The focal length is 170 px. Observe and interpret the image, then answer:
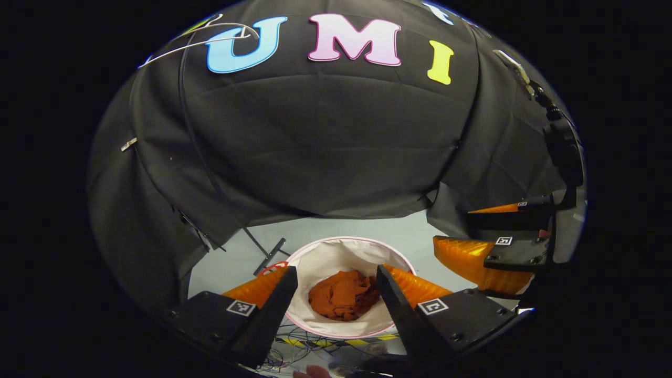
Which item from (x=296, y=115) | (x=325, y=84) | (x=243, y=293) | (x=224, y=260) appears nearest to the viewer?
(x=243, y=293)

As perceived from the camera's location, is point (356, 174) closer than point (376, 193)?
Yes

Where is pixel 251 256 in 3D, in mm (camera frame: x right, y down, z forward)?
(-511, 454, 864)

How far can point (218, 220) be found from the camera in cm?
83.0

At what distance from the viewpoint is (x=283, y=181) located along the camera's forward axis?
28.98 inches

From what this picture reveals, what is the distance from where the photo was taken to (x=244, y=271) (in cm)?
79.0

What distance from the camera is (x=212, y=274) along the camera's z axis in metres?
0.734

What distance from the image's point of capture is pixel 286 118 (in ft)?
1.750

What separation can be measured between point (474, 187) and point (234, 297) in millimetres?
1214

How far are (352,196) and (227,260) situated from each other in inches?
36.06

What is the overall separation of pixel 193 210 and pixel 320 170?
0.777 m

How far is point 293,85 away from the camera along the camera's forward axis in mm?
446

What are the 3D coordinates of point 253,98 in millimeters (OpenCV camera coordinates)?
(-281, -363, 449)

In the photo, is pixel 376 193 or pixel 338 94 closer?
pixel 338 94

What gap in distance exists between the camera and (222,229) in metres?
0.878

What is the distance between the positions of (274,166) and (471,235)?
54.97 inches

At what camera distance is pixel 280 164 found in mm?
666
